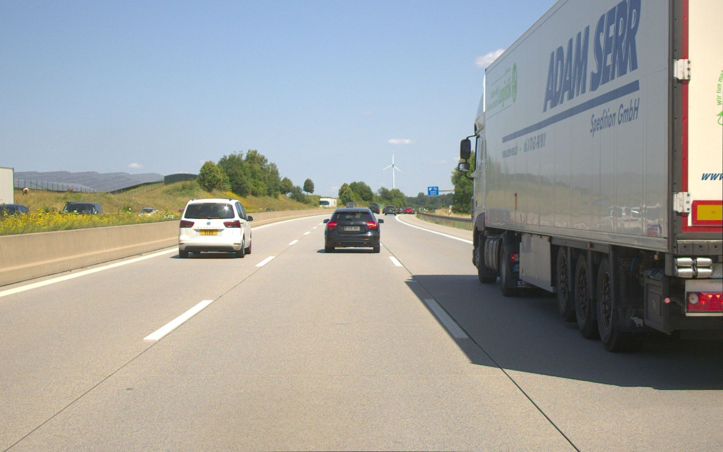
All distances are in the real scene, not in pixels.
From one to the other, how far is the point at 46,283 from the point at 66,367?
1273cm

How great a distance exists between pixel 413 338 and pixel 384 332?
697mm

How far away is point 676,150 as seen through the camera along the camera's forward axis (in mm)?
10396

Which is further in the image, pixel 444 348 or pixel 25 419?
pixel 444 348

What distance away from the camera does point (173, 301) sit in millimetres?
19995

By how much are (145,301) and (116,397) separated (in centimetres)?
1006

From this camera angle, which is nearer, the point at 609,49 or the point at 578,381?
the point at 578,381

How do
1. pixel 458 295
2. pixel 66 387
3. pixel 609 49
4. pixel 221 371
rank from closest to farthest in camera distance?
1. pixel 66 387
2. pixel 221 371
3. pixel 609 49
4. pixel 458 295

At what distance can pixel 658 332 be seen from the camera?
11.5 meters

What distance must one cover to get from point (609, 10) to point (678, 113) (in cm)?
324

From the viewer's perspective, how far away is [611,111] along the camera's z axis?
13023mm

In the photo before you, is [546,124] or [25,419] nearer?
[25,419]

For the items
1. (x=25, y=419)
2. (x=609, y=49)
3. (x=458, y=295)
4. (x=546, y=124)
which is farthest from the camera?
(x=458, y=295)

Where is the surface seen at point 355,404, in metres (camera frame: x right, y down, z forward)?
(-0.03, 1.39, 9.86)

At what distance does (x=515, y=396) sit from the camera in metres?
10.3

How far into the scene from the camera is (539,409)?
31.6 feet

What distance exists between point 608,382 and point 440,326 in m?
4.99

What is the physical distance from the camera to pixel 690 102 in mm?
9975

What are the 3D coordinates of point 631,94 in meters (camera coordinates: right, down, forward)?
(2.54, -1.18, 12.04)

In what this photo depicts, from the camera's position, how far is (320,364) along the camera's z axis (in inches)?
479

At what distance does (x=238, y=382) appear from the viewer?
11.0 meters

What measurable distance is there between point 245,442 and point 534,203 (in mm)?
10605

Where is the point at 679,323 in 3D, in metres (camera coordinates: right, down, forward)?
(2.86, 0.91, 11.52)
